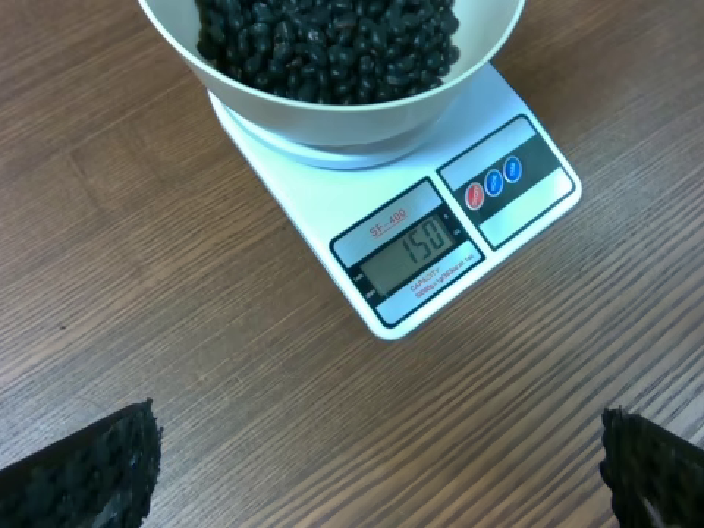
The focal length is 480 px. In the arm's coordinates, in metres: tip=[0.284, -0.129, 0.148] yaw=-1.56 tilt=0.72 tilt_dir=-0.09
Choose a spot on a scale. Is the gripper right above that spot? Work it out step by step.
Scale: pixel (414, 207)
Spot straight below the gripper: (363, 408)
Offset right in the picture ≈ 0.024 m
Offset up in the picture ≈ 0.104 m
Picture right, in the arm's axes = (cos(yaw), sin(yaw)) = (cos(-1.56), sin(-1.56)) = (0.011, -1.000)
Picture up, in the arm's axes = (-sin(yaw), cos(yaw)) = (1.000, 0.011)
Move = offset right × picture right + offset up × picture up = 0.024 × (0.011, -1.000) + 0.104 × (1.000, 0.011) = (0.104, -0.023) m
Target = tip + move = (0.284, -0.129) + (0.104, -0.023) = (0.388, -0.152) m
Distance to move = √(0.104² + (-0.023)²) = 0.107 m
Lined up (within 0.02 m)? 0.107 ≥ 0.02, so no
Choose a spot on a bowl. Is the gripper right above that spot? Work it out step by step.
Bowl: pixel (320, 125)
Spot straight below the gripper: (363, 408)
Offset right in the picture ≈ -0.022 m
Offset up in the picture ≈ 0.106 m
Picture right, in the arm's axes = (cos(yaw), sin(yaw)) = (cos(-1.56), sin(-1.56)) = (0.011, -1.000)
Picture up, in the arm's axes = (-sin(yaw), cos(yaw)) = (1.000, 0.011)
Move = offset right × picture right + offset up × picture up = -0.022 × (0.011, -1.000) + 0.106 × (1.000, 0.011) = (0.106, 0.023) m
Target = tip + move = (0.284, -0.129) + (0.106, 0.023) = (0.390, -0.106) m
Distance to move = √(0.106² + 0.023²) = 0.108 m
Lined up (within 0.02 m)? 0.108 ≥ 0.02, so no
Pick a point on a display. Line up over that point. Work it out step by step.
Display: pixel (424, 244)
Spot straight below the gripper: (363, 408)
Offset right in the picture ≈ 0.030 m
Offset up in the picture ≈ 0.085 m
Picture right, in the arm's axes = (cos(yaw), sin(yaw)) = (cos(-1.56), sin(-1.56)) = (0.011, -1.000)
Picture up, in the arm's axes = (-sin(yaw), cos(yaw)) = (1.000, 0.011)
Move = offset right × picture right + offset up × picture up = 0.030 × (0.011, -1.000) + 0.085 × (1.000, 0.011) = (0.085, -0.029) m
Target = tip + move = (0.284, -0.129) + (0.085, -0.029) = (0.369, -0.158) m
Distance to move = √(0.085² + (-0.029)²) = 0.090 m
Lined up before the move (within 0.02 m)? 0.090 ≥ 0.02, so no
